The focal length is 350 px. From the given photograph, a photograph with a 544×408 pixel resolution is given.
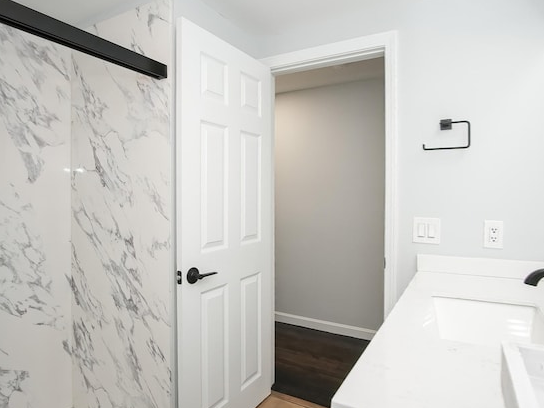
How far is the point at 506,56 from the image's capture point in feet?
5.23

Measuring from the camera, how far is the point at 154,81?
5.49ft

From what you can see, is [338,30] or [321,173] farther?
[321,173]

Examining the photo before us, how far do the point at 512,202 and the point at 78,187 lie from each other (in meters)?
2.31

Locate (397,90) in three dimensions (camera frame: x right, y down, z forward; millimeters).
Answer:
(677, -612, 1838)

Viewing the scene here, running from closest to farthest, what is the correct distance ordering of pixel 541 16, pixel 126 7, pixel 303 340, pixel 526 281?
1. pixel 526 281
2. pixel 541 16
3. pixel 126 7
4. pixel 303 340

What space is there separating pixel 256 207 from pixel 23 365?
1517 millimetres

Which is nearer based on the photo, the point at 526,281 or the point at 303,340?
the point at 526,281

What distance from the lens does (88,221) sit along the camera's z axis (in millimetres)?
2007

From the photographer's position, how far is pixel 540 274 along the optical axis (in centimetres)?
104

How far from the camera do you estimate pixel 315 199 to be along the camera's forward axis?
11.2 ft

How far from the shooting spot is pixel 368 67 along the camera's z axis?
279cm

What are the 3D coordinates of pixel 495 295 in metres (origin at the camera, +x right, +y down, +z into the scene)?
(0.93, 0.38, 1.43)

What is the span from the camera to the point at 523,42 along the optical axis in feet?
5.11

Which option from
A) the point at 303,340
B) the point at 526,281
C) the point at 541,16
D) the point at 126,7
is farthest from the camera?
the point at 303,340

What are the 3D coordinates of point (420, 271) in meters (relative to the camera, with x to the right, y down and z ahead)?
(0.76, 0.35, 1.76)

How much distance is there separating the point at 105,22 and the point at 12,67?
53cm

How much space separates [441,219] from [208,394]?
4.84 feet

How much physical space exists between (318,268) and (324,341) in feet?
2.19

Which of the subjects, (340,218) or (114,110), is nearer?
(114,110)

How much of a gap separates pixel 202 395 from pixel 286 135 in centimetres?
252

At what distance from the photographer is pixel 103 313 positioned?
6.36ft

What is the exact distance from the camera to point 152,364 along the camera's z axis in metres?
1.72
